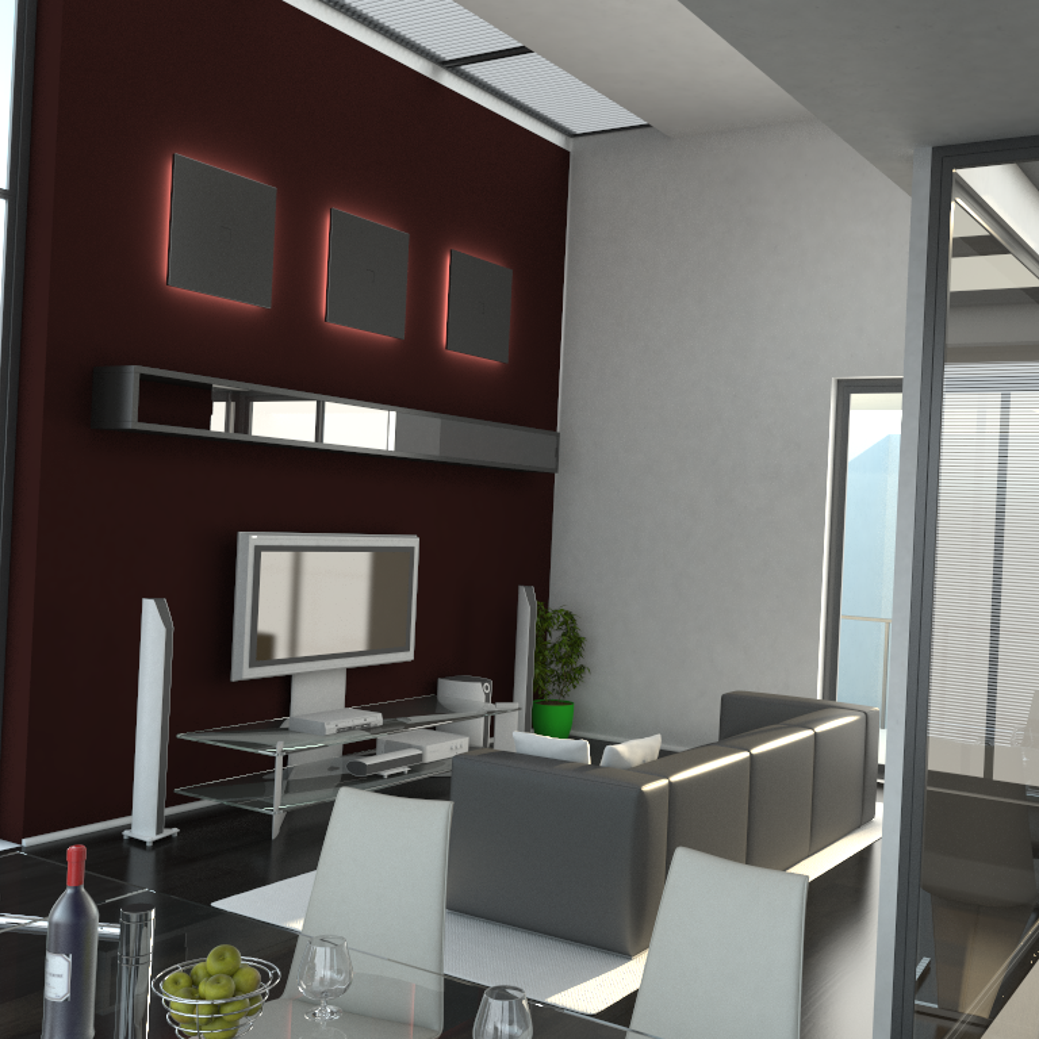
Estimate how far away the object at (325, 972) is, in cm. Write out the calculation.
Endpoints: (338, 935), (315, 1019)
Physical size ≈ 15.7 cm
Size in the image = √((338 − 315)² + (1019 − 935)²) = 87 px
Focal length ≈ 1200 px
Depth = focal length × physical size / size in the image = 1200 × 15.7 / 87 = 216.6 cm
